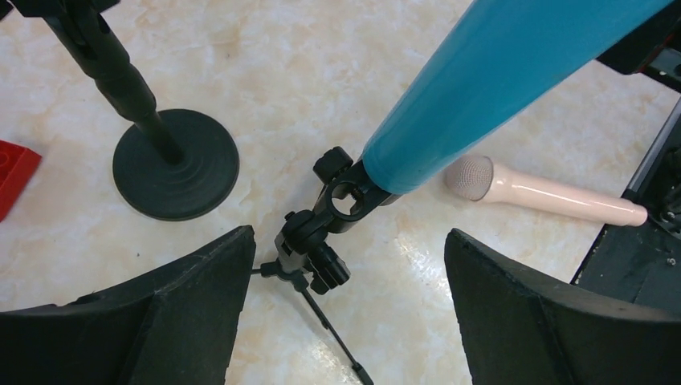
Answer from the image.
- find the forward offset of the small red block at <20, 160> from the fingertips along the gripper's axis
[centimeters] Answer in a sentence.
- Counting only the direction the gripper points, the small red block at <20, 160> is ahead of the jaw tips by 12.3 cm.
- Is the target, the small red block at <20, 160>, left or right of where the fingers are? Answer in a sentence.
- In the photo, the small red block at <20, 160> is found to the left of the gripper.
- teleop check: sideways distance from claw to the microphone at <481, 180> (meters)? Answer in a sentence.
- The TCP must translate sideways to align with the microphone at <481, 180>, by 0.132 m to the right.
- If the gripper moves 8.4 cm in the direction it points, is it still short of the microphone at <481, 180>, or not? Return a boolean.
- true
